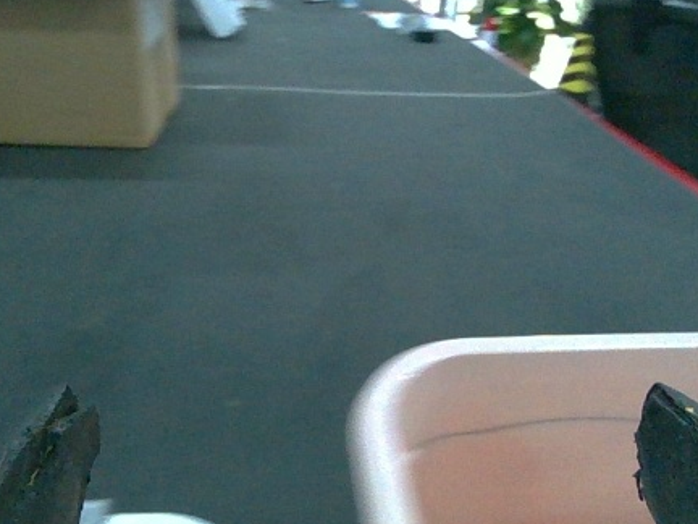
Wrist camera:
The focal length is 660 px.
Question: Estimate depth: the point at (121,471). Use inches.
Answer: Its depth is about 16.4 inches.

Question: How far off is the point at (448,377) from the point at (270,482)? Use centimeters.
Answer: Around 18.4 centimeters, point to point.

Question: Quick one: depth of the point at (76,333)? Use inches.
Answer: Looks like 21.3 inches.

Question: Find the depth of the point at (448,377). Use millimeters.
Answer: About 290 millimeters.

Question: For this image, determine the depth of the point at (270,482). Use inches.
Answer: That's 16.5 inches.

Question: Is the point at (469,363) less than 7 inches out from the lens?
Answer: No.

